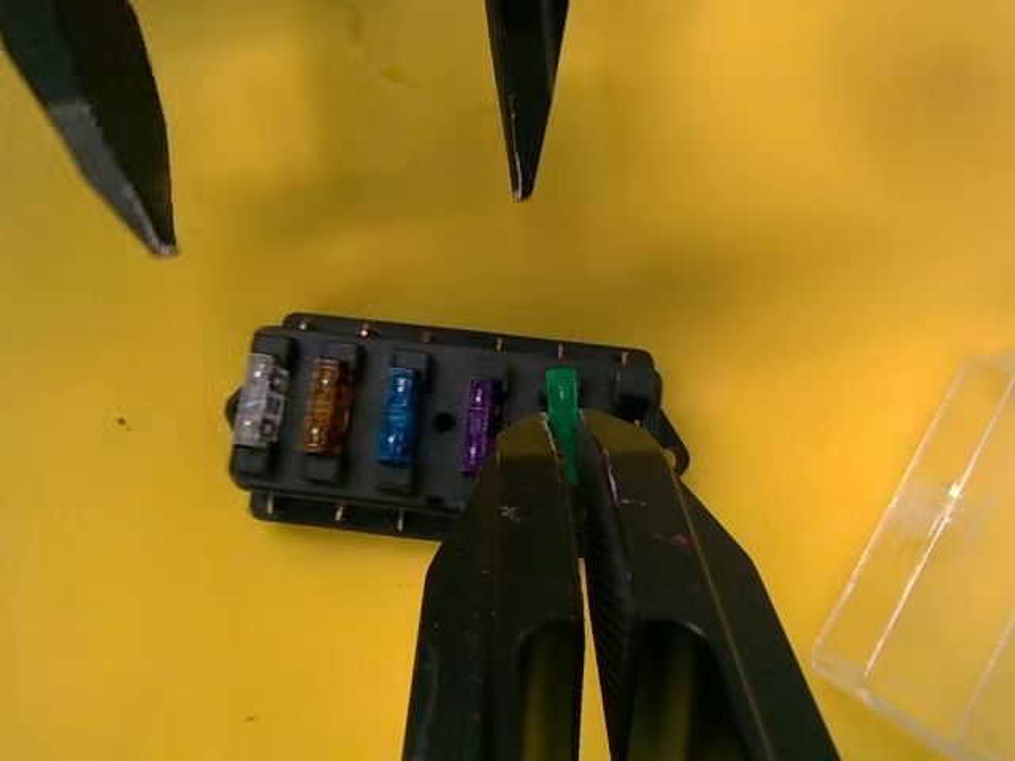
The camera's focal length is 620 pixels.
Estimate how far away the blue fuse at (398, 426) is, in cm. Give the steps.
Real size ≈ 2.1 cm
Opposite edges: (394, 464), (405, 368)
Size in pixels = sqrt((405 - 394)^2 + (464 - 368)^2) = 97 px
Distance = focal length * real size / size in pixels = 620 * 2.1 / 97 = 13.4 cm
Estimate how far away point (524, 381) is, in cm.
14.3
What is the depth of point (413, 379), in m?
0.14
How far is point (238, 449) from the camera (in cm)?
13.8
